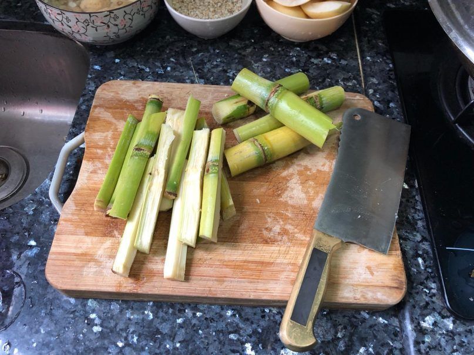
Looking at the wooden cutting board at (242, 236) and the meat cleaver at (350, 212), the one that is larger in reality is the wooden cutting board.
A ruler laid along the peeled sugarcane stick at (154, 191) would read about 0.148 metres.
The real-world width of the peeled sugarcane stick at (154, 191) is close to 0.018 metres.
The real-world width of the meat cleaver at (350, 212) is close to 0.086 metres.
